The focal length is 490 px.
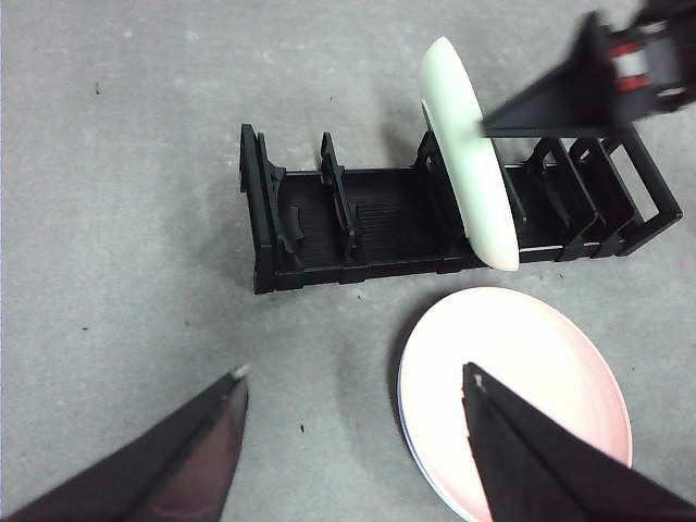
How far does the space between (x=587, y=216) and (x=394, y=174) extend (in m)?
0.187

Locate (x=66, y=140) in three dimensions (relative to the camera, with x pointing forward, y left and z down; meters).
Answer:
(0.449, 0.261, -0.109)

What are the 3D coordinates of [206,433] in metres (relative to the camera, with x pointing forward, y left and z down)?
(0.094, 0.028, 0.033)

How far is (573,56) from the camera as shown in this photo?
288 mm

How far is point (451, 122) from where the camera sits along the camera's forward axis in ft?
1.088

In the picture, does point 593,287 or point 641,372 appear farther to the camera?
point 593,287

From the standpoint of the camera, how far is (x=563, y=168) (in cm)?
48.7

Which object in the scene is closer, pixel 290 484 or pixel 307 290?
pixel 290 484

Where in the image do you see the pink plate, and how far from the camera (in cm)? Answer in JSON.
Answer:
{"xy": [523, 381], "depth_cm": 43.5}

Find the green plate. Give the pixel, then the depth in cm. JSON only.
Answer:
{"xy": [467, 163], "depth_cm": 32.8}

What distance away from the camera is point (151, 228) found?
16.79 inches

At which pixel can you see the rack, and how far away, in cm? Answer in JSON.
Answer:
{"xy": [370, 228], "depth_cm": 46.7}

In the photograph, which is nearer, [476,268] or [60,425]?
[60,425]

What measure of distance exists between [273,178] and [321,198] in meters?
0.054

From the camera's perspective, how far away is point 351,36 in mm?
607

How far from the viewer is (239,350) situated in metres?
0.394

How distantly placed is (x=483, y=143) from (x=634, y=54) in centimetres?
9.3

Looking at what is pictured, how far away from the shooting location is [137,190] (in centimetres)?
44.1

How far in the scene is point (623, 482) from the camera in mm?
73

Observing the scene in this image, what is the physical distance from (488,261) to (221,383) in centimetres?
29.3
